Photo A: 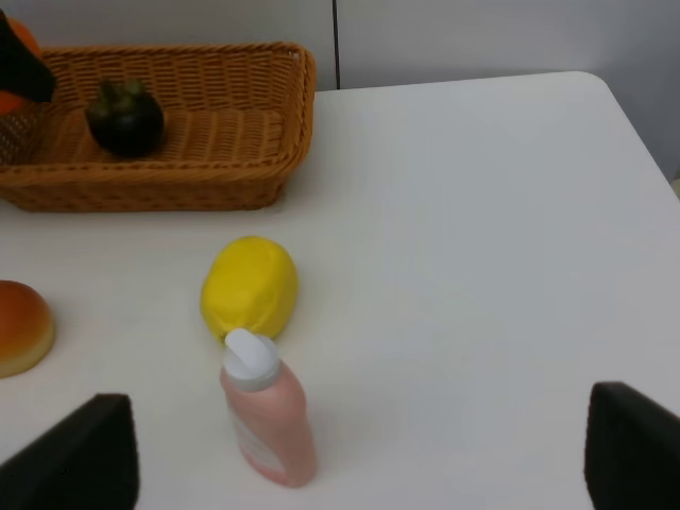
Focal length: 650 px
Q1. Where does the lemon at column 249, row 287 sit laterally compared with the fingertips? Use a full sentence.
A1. Measured sideways from the fingers, the position of the lemon at column 249, row 287 is 5.6 centimetres to the left.

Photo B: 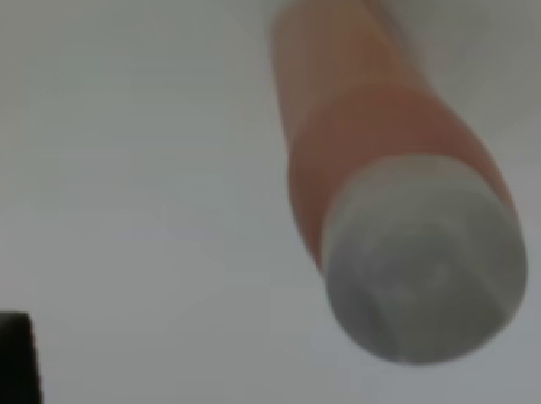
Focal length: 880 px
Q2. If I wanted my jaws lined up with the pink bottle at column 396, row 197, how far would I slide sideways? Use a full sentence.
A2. The arm's lateral step to align the jaws with the pink bottle at column 396, row 197 is 1.0 centimetres to the right.

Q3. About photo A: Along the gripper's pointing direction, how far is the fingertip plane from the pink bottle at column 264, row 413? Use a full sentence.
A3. Along the tool axis, the pink bottle at column 264, row 413 sits beyond the tool tip by 17.7 centimetres.

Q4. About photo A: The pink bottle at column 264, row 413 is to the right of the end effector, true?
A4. No.

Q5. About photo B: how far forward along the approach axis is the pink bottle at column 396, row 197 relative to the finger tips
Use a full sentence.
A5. Only counting the approach direction, the pink bottle at column 396, row 197 is forward of the fingertip plane by 2.4 centimetres.

